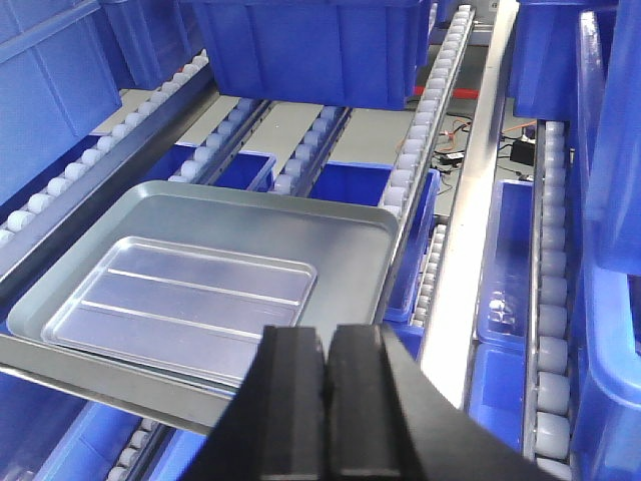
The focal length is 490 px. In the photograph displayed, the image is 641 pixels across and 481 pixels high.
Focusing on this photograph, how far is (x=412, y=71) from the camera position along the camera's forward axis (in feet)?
2.269

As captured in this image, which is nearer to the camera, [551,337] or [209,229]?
[551,337]

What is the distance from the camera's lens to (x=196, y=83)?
2.405ft

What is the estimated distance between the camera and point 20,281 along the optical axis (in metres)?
0.465

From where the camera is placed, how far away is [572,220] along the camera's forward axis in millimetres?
483

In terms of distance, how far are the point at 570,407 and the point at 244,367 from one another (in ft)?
0.764

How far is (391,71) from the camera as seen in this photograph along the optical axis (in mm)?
681

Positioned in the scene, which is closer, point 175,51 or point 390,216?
point 390,216

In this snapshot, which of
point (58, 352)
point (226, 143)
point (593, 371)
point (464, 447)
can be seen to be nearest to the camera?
point (464, 447)

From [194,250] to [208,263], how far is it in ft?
0.084

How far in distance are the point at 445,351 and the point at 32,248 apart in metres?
0.393

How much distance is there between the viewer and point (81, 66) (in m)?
0.685

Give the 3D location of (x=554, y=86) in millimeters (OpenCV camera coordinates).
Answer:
(293, -171, 625)

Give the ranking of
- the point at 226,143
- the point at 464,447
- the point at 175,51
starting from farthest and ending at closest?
1. the point at 175,51
2. the point at 226,143
3. the point at 464,447

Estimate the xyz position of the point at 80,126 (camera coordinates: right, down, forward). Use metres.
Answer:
(-0.333, -0.135, 0.699)

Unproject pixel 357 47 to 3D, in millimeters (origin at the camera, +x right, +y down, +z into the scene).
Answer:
(50, -236, 669)

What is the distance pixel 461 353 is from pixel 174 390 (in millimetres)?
226

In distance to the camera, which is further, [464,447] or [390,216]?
[390,216]

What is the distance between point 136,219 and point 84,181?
0.228 ft

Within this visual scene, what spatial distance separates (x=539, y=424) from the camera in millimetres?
346

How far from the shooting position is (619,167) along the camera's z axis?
0.243m

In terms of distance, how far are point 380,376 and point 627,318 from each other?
212 millimetres

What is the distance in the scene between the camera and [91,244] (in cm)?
50.9
